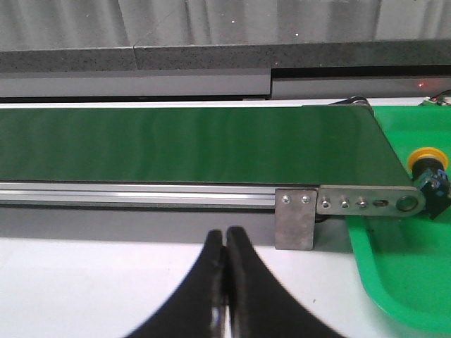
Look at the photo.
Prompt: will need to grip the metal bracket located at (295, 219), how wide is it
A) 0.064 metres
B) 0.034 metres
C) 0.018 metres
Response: B)

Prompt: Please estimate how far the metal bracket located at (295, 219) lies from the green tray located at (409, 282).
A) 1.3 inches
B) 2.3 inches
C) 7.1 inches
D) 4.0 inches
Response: D)

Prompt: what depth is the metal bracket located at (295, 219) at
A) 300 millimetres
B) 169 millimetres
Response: A)

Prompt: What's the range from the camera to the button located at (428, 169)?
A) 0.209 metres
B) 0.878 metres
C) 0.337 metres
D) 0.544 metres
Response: C)

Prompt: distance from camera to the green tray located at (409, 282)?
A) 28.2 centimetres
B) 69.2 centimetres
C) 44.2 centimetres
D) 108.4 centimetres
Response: A)

